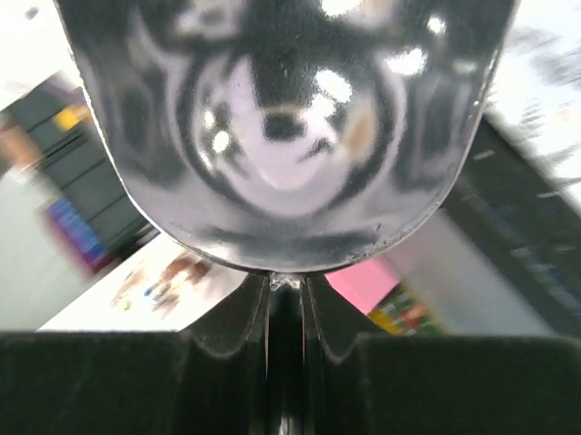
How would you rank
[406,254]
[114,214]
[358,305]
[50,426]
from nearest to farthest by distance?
[50,426]
[406,254]
[358,305]
[114,214]

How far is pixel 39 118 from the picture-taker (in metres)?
2.20

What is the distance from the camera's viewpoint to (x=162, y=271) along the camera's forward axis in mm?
1068

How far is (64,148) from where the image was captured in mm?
2185

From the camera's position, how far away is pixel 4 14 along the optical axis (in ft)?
0.88

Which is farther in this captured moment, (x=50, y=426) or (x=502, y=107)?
(x=502, y=107)

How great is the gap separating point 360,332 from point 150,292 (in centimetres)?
106.1

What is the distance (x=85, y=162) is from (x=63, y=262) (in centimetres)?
61.3

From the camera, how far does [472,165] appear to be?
316 millimetres

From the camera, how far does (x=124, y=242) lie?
2.15 meters

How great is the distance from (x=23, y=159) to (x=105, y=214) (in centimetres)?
54.3

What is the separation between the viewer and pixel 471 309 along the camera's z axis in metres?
0.48

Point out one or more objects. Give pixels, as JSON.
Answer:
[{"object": "shiny spoon", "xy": [280, 115]}]

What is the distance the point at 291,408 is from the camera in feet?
0.32

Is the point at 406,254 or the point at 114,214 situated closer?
the point at 406,254

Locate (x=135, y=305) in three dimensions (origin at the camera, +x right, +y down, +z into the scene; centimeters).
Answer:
(-40.5, 23.1, 105.1)

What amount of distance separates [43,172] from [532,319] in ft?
7.77

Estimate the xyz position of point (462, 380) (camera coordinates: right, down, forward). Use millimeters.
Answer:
(14, 13, 32)
